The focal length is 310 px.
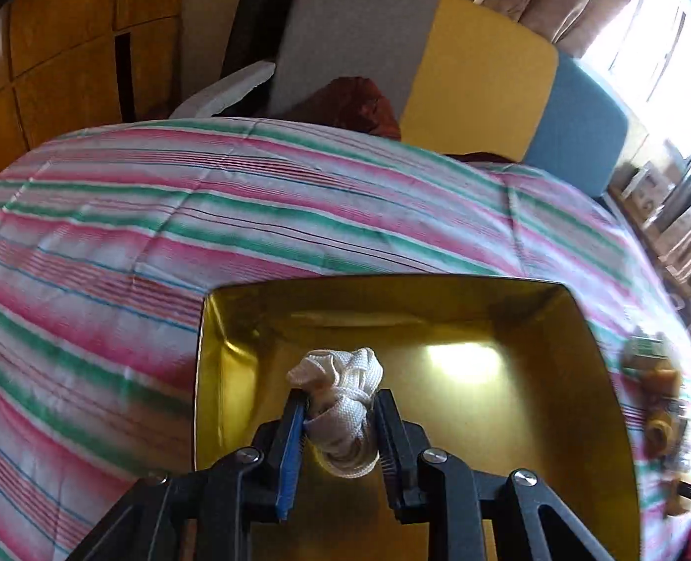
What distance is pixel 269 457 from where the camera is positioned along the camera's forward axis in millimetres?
71

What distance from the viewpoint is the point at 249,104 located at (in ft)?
2.510

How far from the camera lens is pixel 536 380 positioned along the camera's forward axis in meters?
0.209

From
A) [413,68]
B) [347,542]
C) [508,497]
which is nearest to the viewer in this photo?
[508,497]

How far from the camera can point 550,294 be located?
215mm

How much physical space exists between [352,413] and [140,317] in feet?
0.551

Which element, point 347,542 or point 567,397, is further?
point 567,397

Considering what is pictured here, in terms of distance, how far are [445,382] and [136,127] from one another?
0.508m

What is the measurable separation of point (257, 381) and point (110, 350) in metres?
0.109

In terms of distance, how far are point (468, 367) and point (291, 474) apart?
172 mm

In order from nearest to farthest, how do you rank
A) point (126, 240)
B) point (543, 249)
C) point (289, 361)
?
point (289, 361) → point (126, 240) → point (543, 249)

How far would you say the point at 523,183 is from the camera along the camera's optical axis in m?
0.400

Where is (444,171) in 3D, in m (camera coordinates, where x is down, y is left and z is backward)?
(-0.144, -0.128, -0.364)

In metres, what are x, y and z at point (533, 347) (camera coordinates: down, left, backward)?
(0.054, -0.168, -0.229)

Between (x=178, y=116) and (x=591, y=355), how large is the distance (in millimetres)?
638

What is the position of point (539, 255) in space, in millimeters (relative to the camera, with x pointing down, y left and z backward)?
(-38, -240, -323)

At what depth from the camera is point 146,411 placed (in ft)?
0.466

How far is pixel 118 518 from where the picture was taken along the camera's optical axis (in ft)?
0.125

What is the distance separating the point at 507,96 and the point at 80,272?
0.970m

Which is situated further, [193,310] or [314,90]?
[314,90]

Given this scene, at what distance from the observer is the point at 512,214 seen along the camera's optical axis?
1.152 feet

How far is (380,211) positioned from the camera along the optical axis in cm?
29.0
